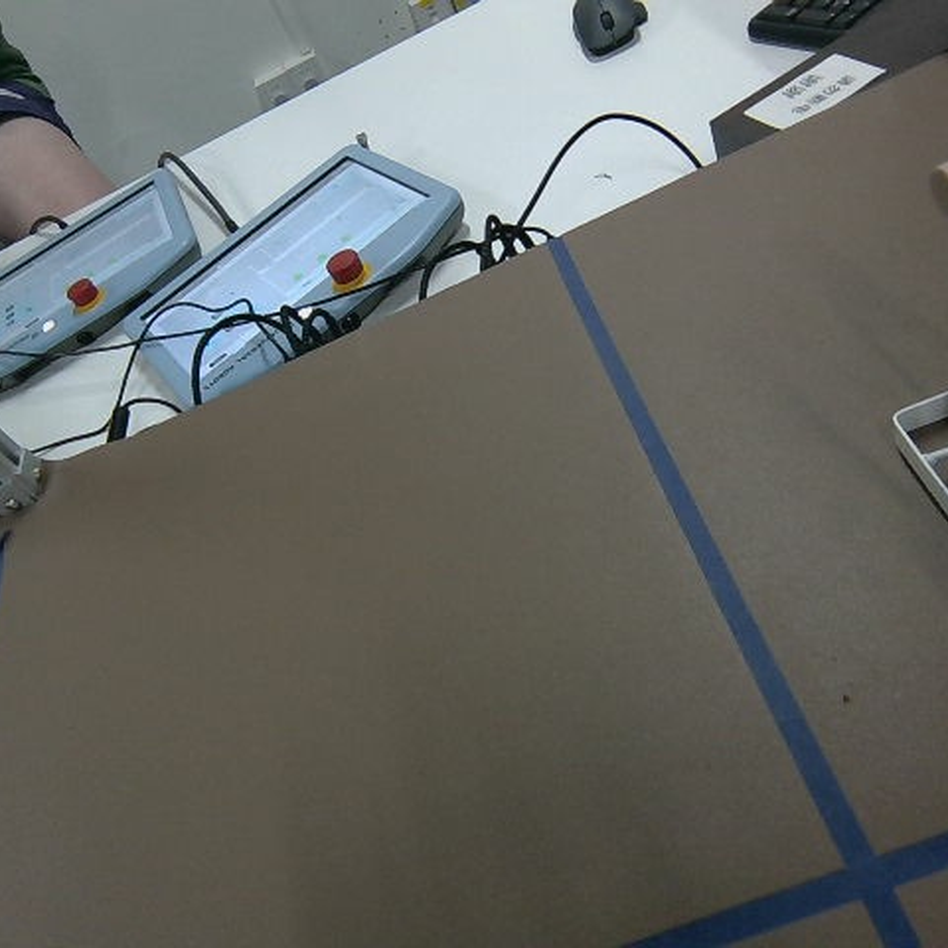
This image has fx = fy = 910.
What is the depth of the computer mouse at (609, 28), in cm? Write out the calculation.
Physical span ≈ 6.2 cm
Edge pixels: (575, 28), (636, 28)
Span in pixels = 636 - 575 = 61 px
Distance = focal length * physical span / span in pixels = 910 * 6.2 / 61 = 92.5 cm
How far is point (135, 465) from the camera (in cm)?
58.7
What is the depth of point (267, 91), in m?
2.30
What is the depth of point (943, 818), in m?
0.29
